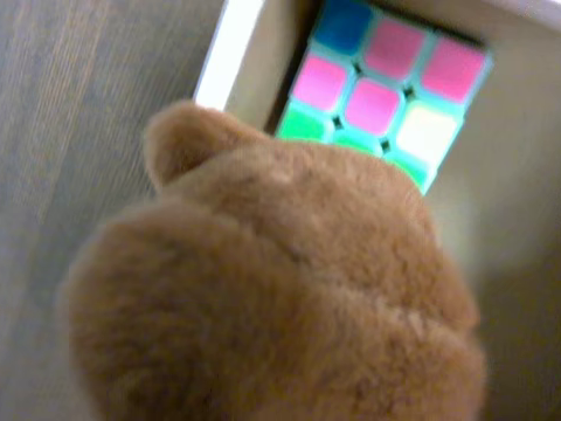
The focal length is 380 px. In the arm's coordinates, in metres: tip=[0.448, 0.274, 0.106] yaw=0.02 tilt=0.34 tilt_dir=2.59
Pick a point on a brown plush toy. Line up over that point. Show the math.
Brown plush toy: at (268, 302)
Where the gripper would land: (352, 224)
Offset right in the image ≈ 0.002 m
Offset up in the image ≈ 0.024 m (measured in the arm's xy plane; from this camera angle, the point appears below the landing spot)
Image right, in the arm's axes = (cos(yaw), sin(yaw)) = (cos(0.02), sin(0.02)) = (1.000, 0.020)
Image up, in the arm's axes = (-sin(yaw), cos(yaw)) = (-0.020, 1.000)
Move = offset right * image right + offset up * image up = 0.002 * (1.000, 0.020) + 0.024 * (-0.020, 1.000) = (0.002, 0.024) m
New position = tip + move = (0.448, 0.274) + (0.002, 0.024) = (0.450, 0.298) m
Distance to move = sqrt(0.002^2 + 0.024^2) = 0.024 m
Already lined up (within 0.02 m)? 0.024 >= 0.02, so no
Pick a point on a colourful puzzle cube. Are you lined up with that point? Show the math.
Colourful puzzle cube: at (390, 76)
Where the gripper would land: (352, 224)
Offset right in the image ≈ 0.017 m
Offset up in the image ≈ 0.069 m
Image right, in the arm's axes = (cos(yaw), sin(yaw)) = (cos(0.02), sin(0.02)) = (1.000, 0.020)
Image up, in the arm's axes = (-sin(yaw), cos(yaw)) = (-0.020, 1.000)
Move = offset right * image right + offset up * image up = 0.017 * (1.000, 0.020) + 0.069 * (-0.020, 1.000) = (0.016, 0.069) m
New position = tip + move = (0.448, 0.274) + (0.016, 0.069) = (0.464, 0.343) m
Distance to move = sqrt(0.016^2 + 0.069^2) = 0.071 m
Lined up (within 0.02 m)? 0.071 >= 0.02, so no
